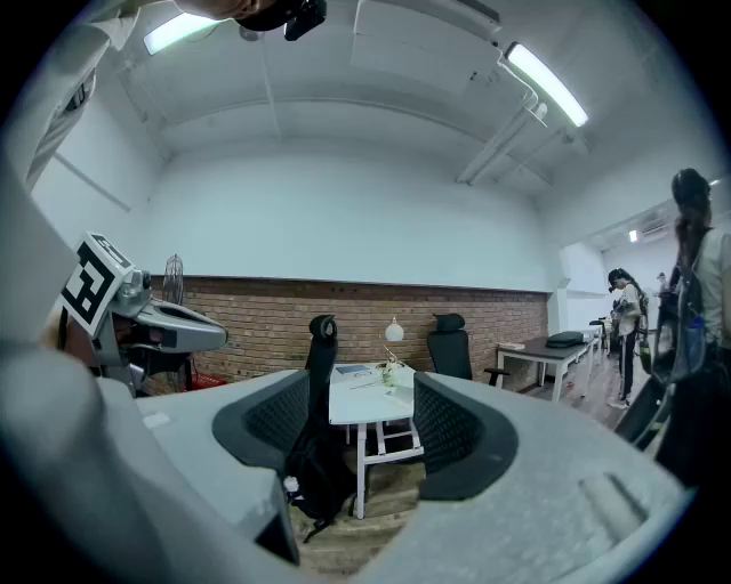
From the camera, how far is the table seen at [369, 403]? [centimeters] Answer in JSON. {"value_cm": 70.3}
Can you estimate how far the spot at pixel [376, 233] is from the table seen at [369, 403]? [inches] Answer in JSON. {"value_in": 50.5}
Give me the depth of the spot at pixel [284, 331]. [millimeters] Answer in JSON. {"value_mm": 1374}
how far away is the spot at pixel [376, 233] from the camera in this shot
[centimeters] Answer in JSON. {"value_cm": 148.0}
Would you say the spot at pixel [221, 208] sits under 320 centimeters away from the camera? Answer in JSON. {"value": true}
